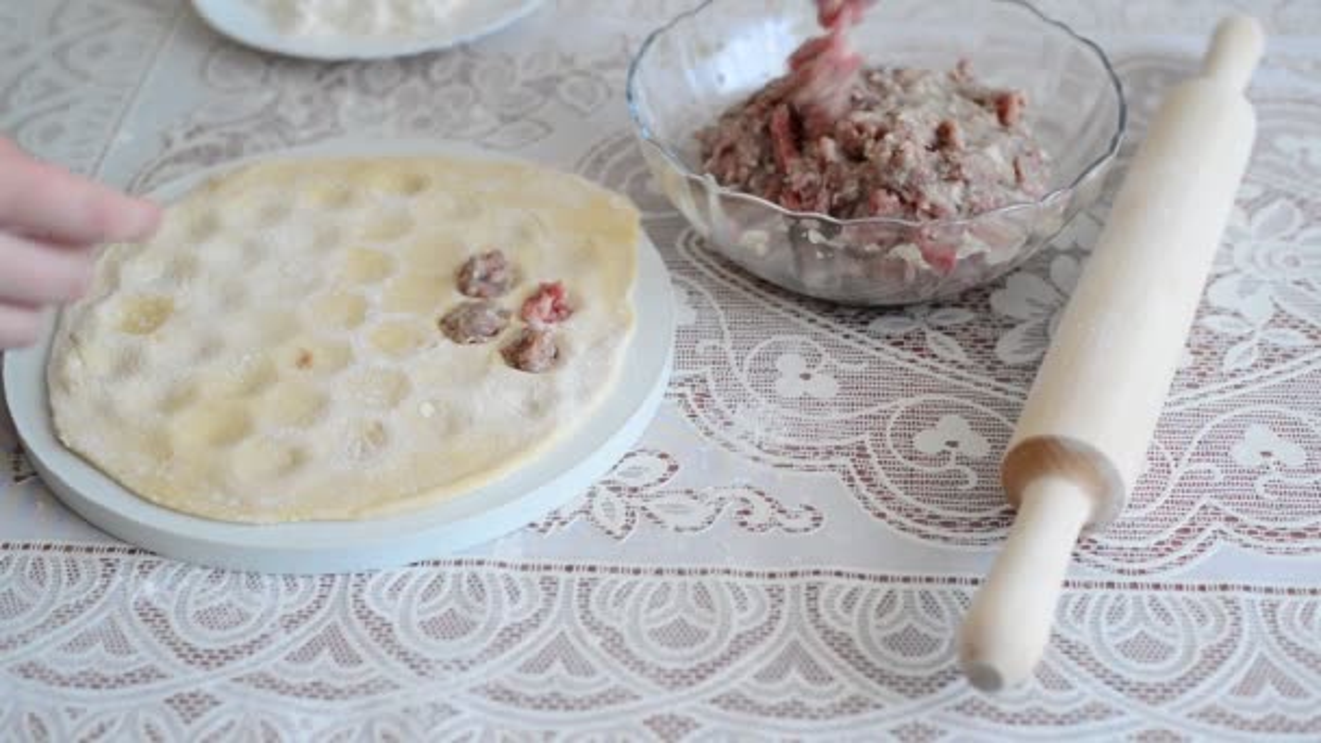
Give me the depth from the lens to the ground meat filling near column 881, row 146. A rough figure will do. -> 0.88 meters
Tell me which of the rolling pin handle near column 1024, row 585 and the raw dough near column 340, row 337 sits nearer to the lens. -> The rolling pin handle
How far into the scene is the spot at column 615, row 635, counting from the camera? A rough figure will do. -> 0.78 meters
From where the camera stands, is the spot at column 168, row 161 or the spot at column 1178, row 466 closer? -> The spot at column 1178, row 466
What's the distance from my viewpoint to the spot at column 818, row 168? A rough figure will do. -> 0.89 meters
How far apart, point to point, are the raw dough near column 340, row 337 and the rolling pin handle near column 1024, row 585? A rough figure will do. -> 0.31 meters
